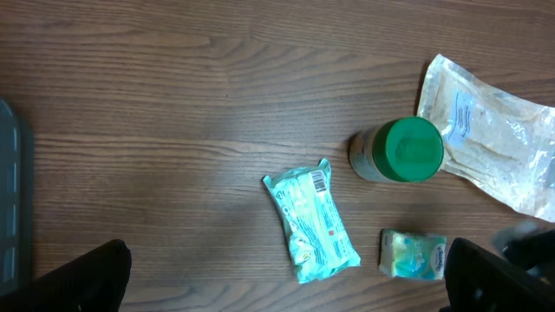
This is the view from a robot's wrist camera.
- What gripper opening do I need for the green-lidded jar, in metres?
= 0.061
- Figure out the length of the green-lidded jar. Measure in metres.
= 0.097
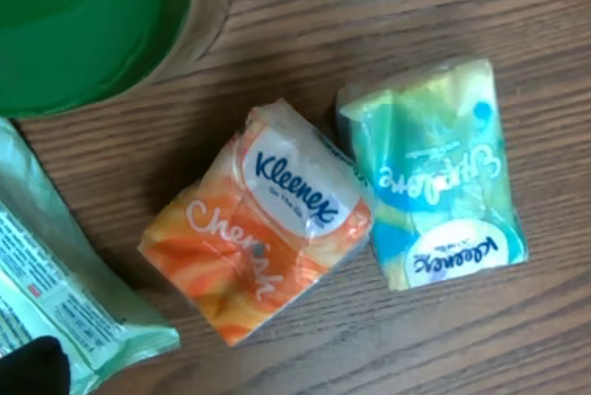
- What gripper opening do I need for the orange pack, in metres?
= 0.050
